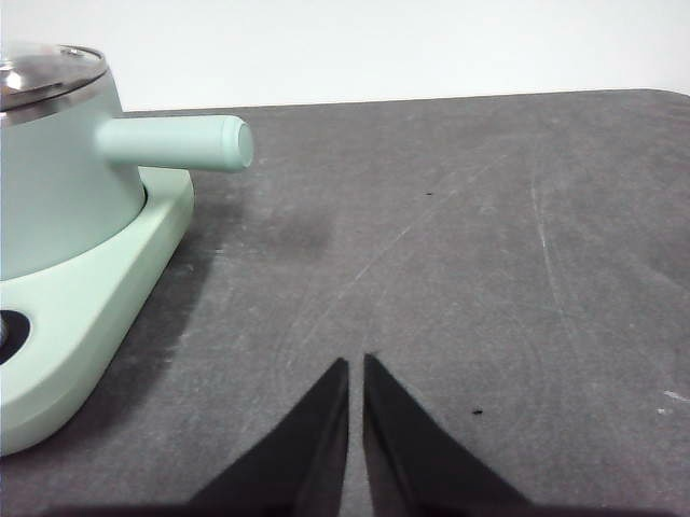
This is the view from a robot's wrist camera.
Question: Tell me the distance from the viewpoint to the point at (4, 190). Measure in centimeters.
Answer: 24.5 cm

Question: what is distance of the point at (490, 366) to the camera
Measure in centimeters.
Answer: 27.6 cm

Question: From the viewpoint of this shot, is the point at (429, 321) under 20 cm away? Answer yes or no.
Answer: no

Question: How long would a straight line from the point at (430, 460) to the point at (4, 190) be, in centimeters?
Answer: 26.1 cm

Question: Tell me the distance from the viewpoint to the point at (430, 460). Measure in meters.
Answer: 0.076 m

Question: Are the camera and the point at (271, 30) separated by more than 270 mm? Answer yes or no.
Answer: yes

